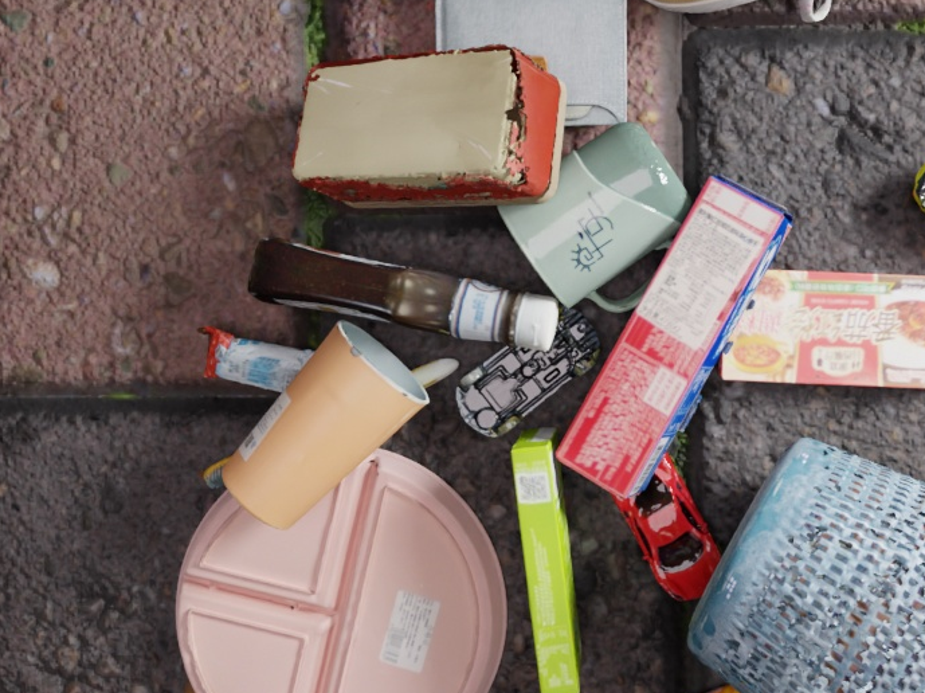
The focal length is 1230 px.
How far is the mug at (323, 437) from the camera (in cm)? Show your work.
Edges: (391, 352), (255, 518)
Actual size ~ 13.8 cm
Apparent size = sqrt((391 - 255)**2 + (518 - 352)**2) = 215 px
Distance = focal length * actual size / apparent size = 1230 * 13.8 / 215 = 78.9 cm
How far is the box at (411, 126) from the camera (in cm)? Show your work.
Edges: (298, 130), (562, 124)
Actual size ~ 16.6 cm
Apparent size = sqrt((562 - 298)**2 + (130 - 124)**2) = 264 px
Distance = focal length * actual size / apparent size = 1230 * 16.6 / 264 = 77.3 cm
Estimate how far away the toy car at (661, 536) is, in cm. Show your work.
Edges: (666, 454), (694, 600)
Actual size ~ 9.9 cm
Apparent size = sqrt((694 - 666)**2 + (600 - 454)**2) = 149 px
Distance = focal length * actual size / apparent size = 1230 * 9.9 / 149 = 81.7 cm
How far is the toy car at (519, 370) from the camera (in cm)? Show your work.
Edges: (463, 420), (592, 325)
Actual size ~ 10.8 cm
Apparent size = sqrt((592 - 463)**2 + (420 - 325)**2) = 160 px
Distance = focal length * actual size / apparent size = 1230 * 10.8 / 160 = 83.0 cm
